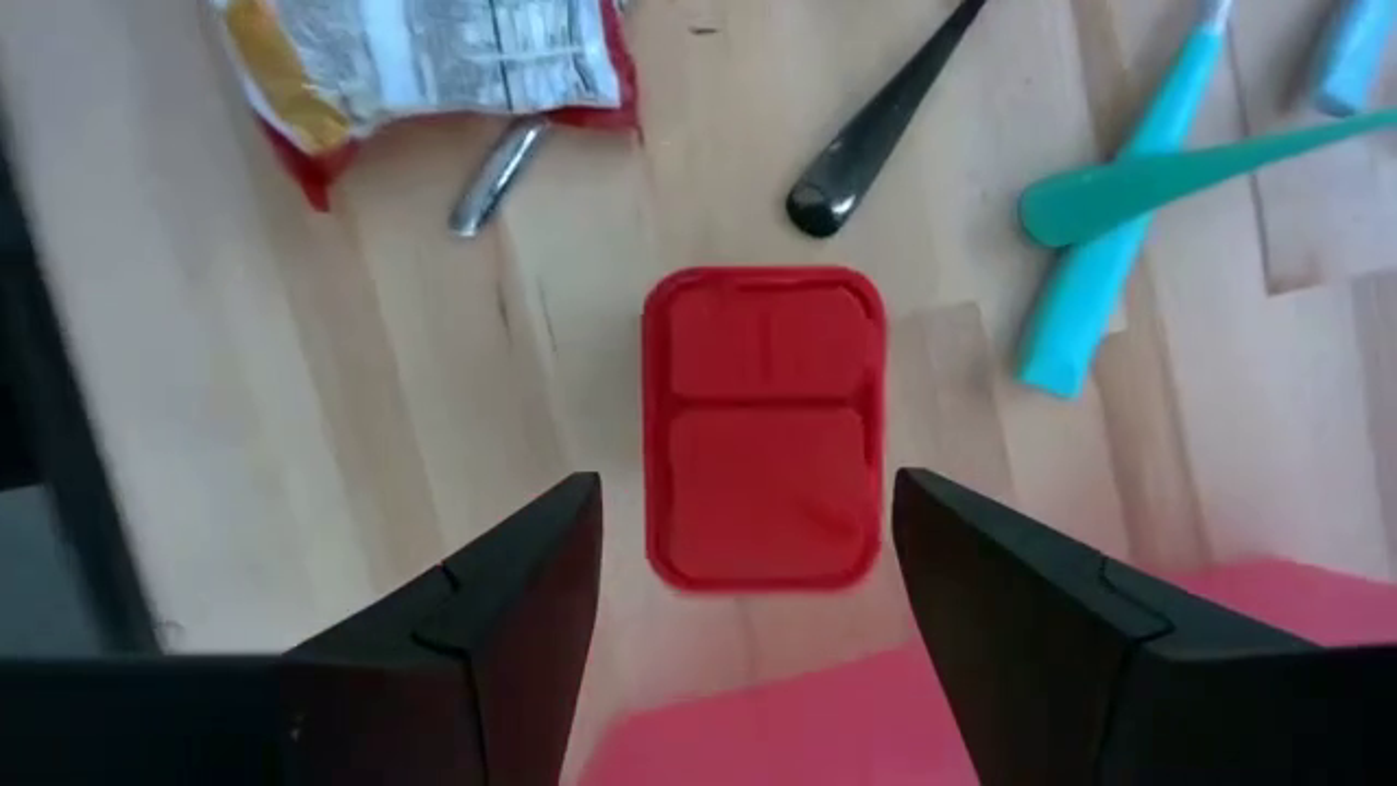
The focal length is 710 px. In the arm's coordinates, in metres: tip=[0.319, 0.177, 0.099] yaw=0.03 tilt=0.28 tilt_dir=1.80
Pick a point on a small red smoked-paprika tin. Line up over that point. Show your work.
Small red smoked-paprika tin: pixel (762, 426)
Spot straight below the gripper: (757, 475)
Gap right in the image ≈ 0.001 m
Gap up in the image ≈ 0.009 m
Image right, in the arm's axes = (cos(yaw), sin(yaw)) = (cos(0.03), sin(0.03)) = (1.000, 0.030)
Image up, in the arm's axes = (-sin(yaw), cos(yaw)) = (-0.030, 1.000)
Move = gap right · image right + gap up · image up = 0.001 · (1.000, 0.030) + 0.009 · (-0.030, 1.000) = (0.001, 0.009) m
Goal = tip + move = (0.319, 0.177) + (0.001, 0.009) = (0.320, 0.186) m
Distance to move = √(0.001² + 0.009²) = 0.009 m
Lined up before the move (within 0.02 m)? 0.009 < 0.02, so yes
